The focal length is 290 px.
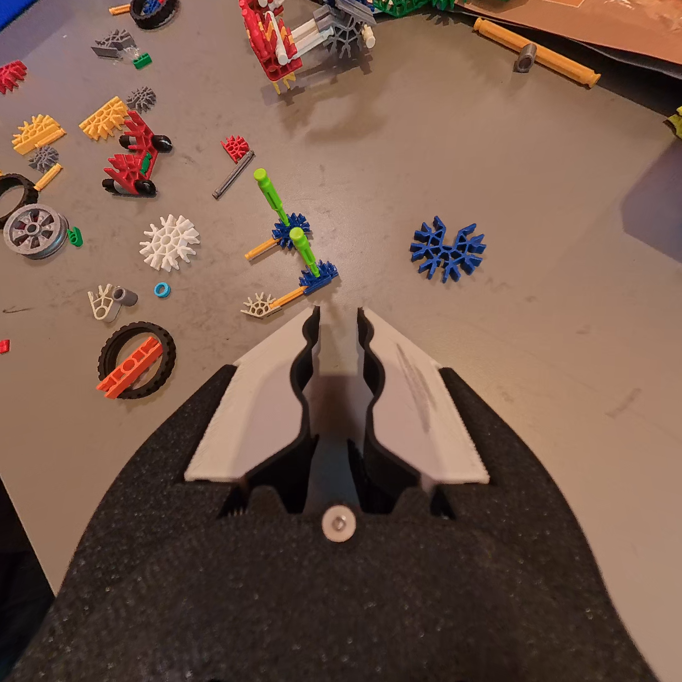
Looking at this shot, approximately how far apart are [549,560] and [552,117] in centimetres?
22.3

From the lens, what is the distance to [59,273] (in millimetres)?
196

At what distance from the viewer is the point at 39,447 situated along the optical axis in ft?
0.546

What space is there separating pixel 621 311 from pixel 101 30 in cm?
45.3

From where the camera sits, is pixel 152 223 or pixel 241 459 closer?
pixel 241 459

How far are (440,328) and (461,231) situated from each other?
53mm

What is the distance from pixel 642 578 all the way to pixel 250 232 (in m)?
0.248

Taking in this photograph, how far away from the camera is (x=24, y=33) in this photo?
274mm

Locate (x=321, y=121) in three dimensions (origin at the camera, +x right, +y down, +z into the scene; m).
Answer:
(-0.013, -0.148, 0.193)

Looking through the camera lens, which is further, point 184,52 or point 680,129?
point 184,52

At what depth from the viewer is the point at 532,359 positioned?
0.138 meters

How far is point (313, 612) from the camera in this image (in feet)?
0.136

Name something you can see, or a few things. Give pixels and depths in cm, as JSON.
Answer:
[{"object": "white snowflake connector", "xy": [169, 241], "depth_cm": 18.6}, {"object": "flat blue connector", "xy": [447, 251], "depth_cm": 15.0}, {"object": "long yellow rod", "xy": [541, 53], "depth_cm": 17.1}, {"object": "grey wheel hub", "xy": [34, 231], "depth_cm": 20.4}, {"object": "orange rod", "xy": [288, 297], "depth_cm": 16.0}, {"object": "grey table", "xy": [517, 332], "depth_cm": 14.2}]

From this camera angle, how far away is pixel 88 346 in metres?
0.178

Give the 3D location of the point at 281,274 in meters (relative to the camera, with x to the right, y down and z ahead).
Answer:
(-0.035, -0.040, 0.170)

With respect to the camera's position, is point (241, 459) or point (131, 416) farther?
point (131, 416)

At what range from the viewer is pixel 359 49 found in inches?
7.70

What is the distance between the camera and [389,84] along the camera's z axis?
0.192m
